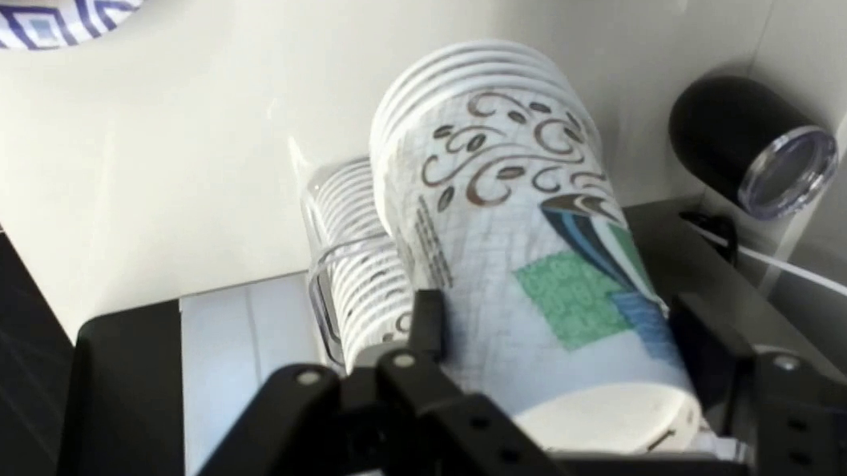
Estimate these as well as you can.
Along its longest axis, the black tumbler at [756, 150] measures 0.131 metres.
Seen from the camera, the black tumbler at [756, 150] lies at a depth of 0.437 metres.
